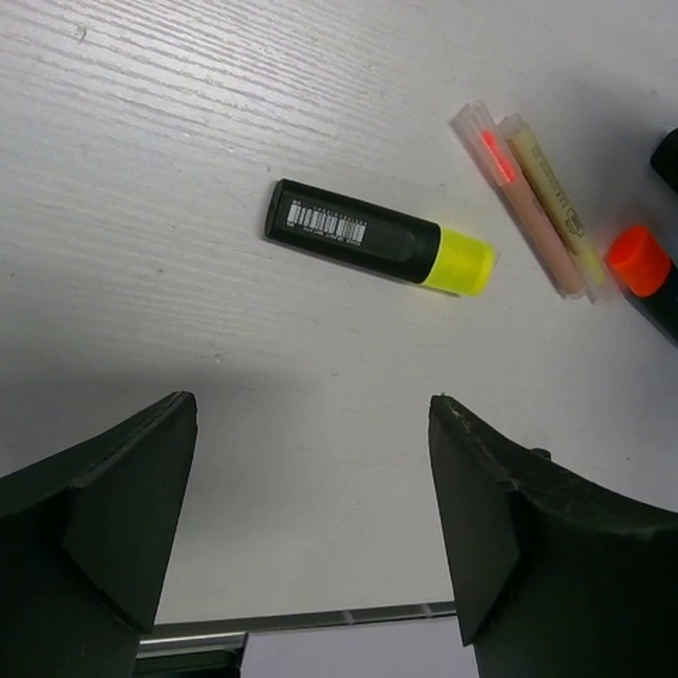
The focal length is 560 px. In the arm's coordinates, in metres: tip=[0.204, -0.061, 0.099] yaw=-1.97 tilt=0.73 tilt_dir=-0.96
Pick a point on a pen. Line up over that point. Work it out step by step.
Pen: at (473, 126)
Spot straight below the gripper: (224, 328)
Error right in the picture ≈ 0.110 m
Error up in the picture ≈ 0.081 m
Picture right, in the arm's axes = (cos(yaw), sin(yaw)) = (cos(-1.97), sin(-1.97)) = (-0.389, -0.921)
Picture up, in the arm's axes = (-sin(yaw), cos(yaw)) = (0.921, -0.389)
Move = error right × picture right + error up × picture up = 0.110 × (-0.389, -0.921) + 0.081 × (0.921, -0.389) = (0.032, -0.133) m
Target = tip + move = (0.204, -0.061) + (0.032, -0.133) = (0.236, -0.194) m
Distance to move = √(0.032² + (-0.133)²) = 0.137 m
Lined up before the move (within 0.02 m)? 0.137 ≥ 0.02, so no
